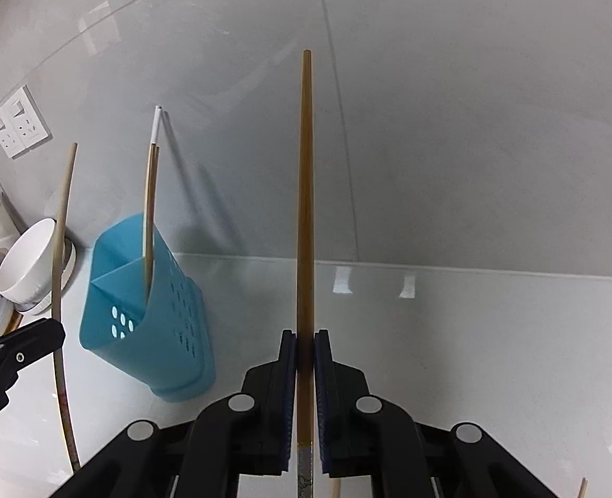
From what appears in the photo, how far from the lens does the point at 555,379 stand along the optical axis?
9.32 inches

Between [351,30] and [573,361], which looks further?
[573,361]

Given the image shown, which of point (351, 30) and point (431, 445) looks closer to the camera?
point (431, 445)

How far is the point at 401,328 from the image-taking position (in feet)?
1.053

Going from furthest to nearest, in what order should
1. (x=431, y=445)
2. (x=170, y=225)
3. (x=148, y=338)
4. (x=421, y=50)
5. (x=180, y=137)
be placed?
1. (x=170, y=225)
2. (x=180, y=137)
3. (x=148, y=338)
4. (x=421, y=50)
5. (x=431, y=445)

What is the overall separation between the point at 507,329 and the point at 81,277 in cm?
65.1

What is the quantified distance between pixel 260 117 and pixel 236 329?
231 mm

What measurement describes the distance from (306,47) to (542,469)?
0.417 meters

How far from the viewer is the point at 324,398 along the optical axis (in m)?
0.082

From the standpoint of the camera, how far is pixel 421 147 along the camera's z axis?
25.3cm

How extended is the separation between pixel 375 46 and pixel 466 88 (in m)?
0.076

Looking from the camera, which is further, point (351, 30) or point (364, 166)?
point (364, 166)

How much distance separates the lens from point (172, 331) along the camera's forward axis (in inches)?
10.34

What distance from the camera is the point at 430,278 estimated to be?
354 millimetres

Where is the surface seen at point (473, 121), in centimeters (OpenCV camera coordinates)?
(13.4, -10.4, 22.1)

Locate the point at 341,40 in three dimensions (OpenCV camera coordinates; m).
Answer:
(0.026, -0.154, 0.200)

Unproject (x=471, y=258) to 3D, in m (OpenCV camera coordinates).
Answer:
(0.190, 0.009, 0.336)

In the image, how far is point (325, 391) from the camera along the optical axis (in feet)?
0.275

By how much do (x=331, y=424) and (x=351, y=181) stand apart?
254 mm

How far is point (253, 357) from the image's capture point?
0.330 meters

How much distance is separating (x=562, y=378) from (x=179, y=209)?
1.593 feet

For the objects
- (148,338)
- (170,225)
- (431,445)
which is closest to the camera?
(431,445)

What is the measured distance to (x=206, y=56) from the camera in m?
0.228
